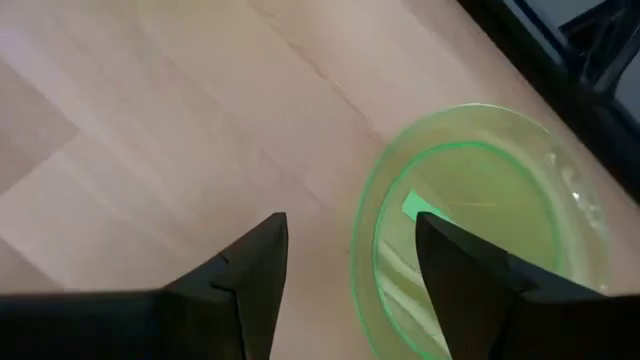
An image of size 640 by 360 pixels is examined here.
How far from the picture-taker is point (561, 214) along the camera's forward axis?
217 millimetres

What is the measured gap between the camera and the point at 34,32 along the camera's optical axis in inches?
5.37

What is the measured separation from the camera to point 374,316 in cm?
17.1

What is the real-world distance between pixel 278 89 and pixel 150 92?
0.060m

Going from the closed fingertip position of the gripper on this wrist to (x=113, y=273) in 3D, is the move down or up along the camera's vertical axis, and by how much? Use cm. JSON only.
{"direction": "down", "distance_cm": 2.1}

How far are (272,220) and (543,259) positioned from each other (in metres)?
0.198

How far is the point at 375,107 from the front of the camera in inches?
7.21

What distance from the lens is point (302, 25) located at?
6.85 inches

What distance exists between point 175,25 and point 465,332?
17.0cm

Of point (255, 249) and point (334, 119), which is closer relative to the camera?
point (255, 249)

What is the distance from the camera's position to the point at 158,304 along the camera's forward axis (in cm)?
3.5

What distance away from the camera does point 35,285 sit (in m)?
0.129

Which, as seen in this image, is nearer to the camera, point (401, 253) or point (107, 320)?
point (107, 320)

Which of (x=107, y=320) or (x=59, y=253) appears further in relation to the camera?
(x=59, y=253)

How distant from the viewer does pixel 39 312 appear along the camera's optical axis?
34 millimetres

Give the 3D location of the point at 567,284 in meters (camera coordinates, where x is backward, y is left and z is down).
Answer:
(-0.063, -0.048, 0.020)

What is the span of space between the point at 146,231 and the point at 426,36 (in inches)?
7.43

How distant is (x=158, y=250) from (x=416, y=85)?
0.537 ft

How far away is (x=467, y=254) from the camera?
76mm

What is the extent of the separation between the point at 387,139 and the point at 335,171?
0.121 ft

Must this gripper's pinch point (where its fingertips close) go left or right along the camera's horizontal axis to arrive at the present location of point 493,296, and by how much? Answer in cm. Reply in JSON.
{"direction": "right", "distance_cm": 2.5}

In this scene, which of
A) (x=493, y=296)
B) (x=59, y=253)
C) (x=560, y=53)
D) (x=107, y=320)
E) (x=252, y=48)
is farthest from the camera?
(x=560, y=53)

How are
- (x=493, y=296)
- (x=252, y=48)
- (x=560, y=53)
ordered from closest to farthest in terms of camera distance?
(x=493, y=296)
(x=252, y=48)
(x=560, y=53)

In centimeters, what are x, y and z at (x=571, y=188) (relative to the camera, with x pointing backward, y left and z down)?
(-22.2, -17.3, 0.5)

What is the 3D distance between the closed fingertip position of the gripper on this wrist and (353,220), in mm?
64

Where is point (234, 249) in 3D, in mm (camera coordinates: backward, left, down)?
(-77, 20, 16)

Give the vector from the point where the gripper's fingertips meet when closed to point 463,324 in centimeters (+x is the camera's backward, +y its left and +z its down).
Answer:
(3.1, -2.4, 1.6)
